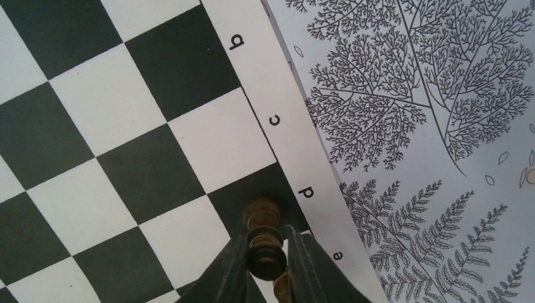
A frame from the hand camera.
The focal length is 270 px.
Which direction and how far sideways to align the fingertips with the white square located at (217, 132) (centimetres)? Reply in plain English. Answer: Just about 2.6 cm to the left.
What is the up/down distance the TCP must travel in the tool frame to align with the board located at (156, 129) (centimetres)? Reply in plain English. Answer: Shift 3.0 cm up to line up.
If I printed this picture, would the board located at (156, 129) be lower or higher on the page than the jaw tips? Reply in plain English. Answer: The board located at (156, 129) is higher in the picture.
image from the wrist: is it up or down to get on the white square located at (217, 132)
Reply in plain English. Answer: Move up in the image.
